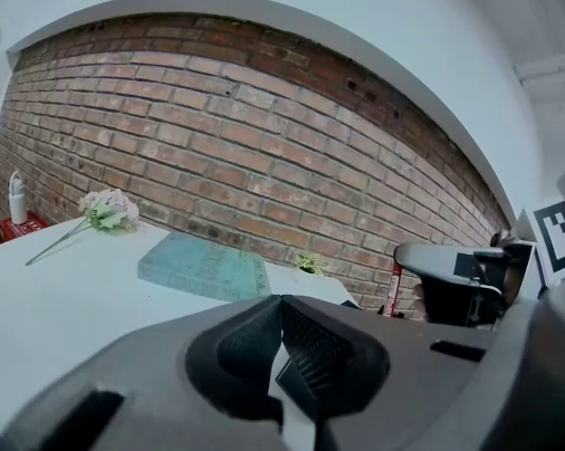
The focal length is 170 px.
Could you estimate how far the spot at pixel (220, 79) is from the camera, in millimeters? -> 367 millimeters
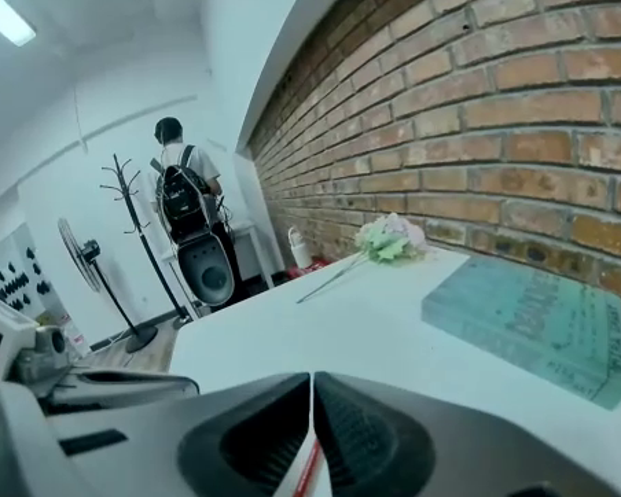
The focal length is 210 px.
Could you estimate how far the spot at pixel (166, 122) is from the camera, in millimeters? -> 1191 millimeters
